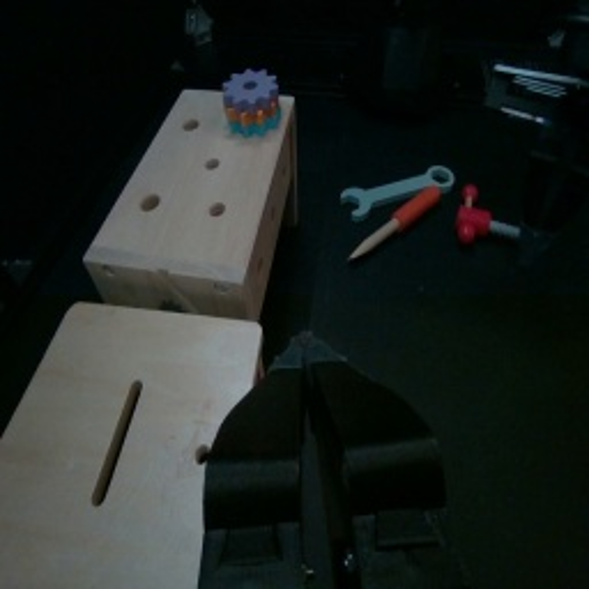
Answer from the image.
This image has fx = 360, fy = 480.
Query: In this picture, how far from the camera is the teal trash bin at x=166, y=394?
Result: Not in frame
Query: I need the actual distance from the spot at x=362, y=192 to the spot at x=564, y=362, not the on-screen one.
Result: 201 millimetres
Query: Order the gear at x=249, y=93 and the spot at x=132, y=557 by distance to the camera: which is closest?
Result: The spot at x=132, y=557
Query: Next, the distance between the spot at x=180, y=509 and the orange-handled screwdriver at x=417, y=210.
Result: 280 millimetres
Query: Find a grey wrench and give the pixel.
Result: x=399, y=189
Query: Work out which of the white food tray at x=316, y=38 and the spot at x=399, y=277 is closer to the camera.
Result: White food tray not visible
